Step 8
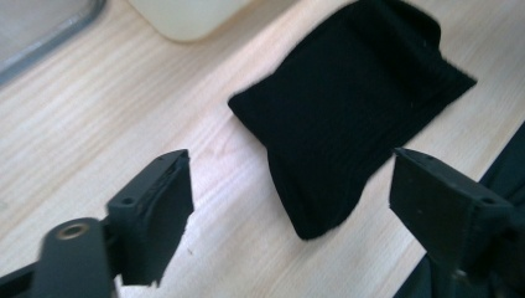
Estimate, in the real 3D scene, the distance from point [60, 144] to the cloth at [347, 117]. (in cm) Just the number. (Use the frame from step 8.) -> 18.6
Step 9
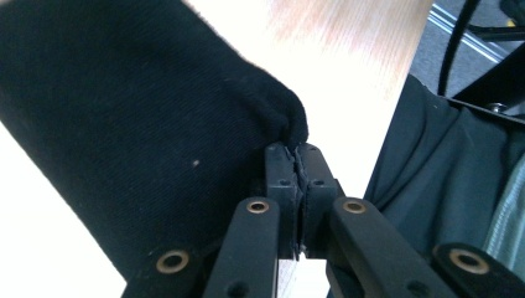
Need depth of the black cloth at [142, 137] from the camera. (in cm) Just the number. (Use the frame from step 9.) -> 11.0
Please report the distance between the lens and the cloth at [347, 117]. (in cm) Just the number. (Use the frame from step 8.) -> 17.4
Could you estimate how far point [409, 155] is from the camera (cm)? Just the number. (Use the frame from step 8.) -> 8.8
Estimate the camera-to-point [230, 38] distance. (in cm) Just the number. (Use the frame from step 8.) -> 19.5
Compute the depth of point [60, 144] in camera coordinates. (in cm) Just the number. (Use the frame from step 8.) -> 17.1
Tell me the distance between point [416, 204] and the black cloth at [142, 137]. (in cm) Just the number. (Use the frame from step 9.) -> 21.4
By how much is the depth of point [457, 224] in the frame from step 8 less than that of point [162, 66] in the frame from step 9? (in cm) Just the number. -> 4.8
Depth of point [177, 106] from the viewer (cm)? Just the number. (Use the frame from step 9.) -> 11.5
